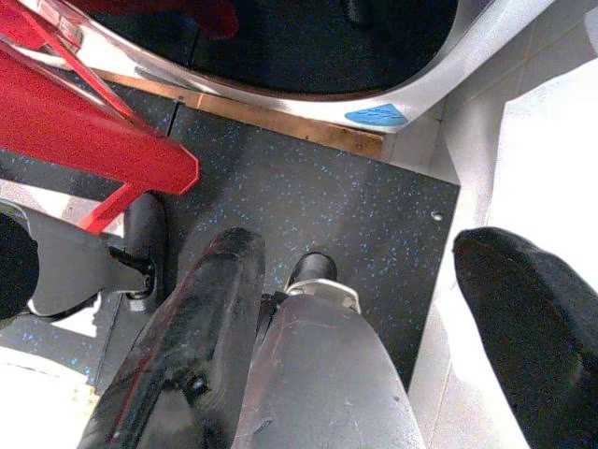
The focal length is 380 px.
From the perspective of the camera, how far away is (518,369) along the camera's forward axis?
2.93 inches

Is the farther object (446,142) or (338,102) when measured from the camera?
(446,142)

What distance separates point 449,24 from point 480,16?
0.02 metres

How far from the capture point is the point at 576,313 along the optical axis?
6.1 centimetres

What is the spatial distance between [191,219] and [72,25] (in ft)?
1.38

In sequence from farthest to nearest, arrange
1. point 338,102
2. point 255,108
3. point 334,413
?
point 255,108 > point 338,102 > point 334,413

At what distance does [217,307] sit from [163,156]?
0.51m

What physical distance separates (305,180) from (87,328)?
0.45 m

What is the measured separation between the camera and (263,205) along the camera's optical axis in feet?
2.08

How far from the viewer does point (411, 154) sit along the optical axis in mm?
833

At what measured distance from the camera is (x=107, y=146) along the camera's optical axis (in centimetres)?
42.8

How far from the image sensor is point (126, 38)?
21.34 inches

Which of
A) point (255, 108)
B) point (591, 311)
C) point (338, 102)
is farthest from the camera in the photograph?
point (255, 108)

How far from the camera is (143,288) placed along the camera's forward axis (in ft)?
1.89

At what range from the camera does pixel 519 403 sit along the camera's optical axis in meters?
0.07

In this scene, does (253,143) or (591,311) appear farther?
(253,143)

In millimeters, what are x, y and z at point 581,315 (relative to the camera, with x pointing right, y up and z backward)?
(46, -15, -61)

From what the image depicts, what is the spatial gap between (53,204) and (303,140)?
44.3 centimetres

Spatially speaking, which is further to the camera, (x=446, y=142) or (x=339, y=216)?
(x=446, y=142)

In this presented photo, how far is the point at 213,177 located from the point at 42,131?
1.011 ft

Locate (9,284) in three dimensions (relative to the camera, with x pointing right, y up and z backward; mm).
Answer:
(-205, -45, -266)

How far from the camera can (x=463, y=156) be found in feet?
2.22

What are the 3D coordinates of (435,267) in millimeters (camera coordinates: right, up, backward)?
(227, -77, -628)
